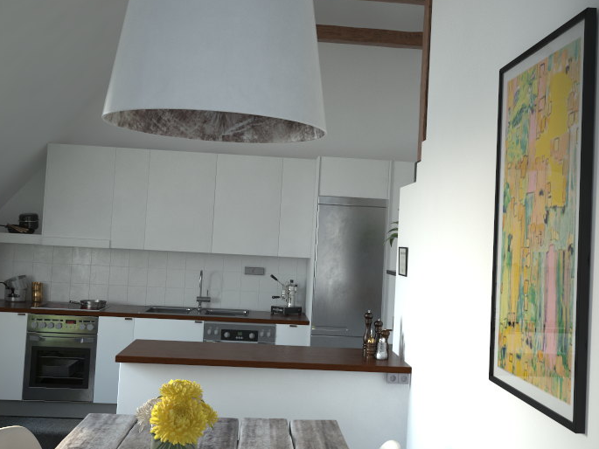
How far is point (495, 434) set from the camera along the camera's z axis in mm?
2884

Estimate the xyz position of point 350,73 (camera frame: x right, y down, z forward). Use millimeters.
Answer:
(500, -1486, 7590)

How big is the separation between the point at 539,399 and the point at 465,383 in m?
0.95

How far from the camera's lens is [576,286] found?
214 centimetres

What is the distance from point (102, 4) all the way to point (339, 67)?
2741 mm

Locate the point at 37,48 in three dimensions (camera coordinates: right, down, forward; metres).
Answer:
(-1.75, -1.18, 5.22)

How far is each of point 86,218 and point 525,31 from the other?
5058 mm

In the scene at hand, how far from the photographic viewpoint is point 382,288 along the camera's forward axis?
679 cm

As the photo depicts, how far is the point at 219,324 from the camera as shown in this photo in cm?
673

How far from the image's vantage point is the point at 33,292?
7.26 metres

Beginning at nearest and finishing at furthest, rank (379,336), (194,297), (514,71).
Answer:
(514,71)
(379,336)
(194,297)

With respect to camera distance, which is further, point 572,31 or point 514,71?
point 514,71

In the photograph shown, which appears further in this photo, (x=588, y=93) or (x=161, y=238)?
(x=161, y=238)

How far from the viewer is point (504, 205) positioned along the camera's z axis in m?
2.82

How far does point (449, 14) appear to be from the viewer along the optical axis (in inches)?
156

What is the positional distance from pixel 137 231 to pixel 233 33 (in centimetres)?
506

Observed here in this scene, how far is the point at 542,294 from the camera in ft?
7.87

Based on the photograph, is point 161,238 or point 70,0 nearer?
point 70,0

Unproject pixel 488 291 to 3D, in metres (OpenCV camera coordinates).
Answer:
(0.75, 0.27, 3.06)

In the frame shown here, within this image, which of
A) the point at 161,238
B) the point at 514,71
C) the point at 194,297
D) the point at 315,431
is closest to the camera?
the point at 514,71

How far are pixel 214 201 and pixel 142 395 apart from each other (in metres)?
2.85

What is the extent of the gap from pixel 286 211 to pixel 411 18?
2.36 metres

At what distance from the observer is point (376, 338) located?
15.8ft
